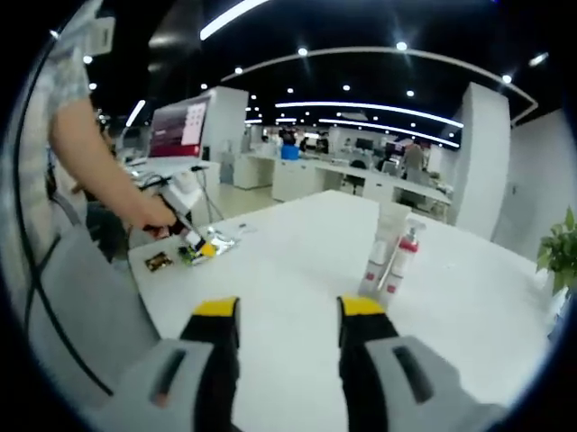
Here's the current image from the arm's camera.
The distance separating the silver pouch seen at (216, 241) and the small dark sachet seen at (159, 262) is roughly 0.17 m.
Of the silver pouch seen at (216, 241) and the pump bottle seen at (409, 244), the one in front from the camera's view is the pump bottle.
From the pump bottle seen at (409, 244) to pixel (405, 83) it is 4.14 m.
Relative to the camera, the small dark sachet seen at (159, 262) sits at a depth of 0.35 m.
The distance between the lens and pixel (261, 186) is 4.10 m.
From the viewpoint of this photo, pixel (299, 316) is 0.28 m away.
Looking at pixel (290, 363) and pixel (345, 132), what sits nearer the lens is pixel (290, 363).
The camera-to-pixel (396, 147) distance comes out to 4.17 m.
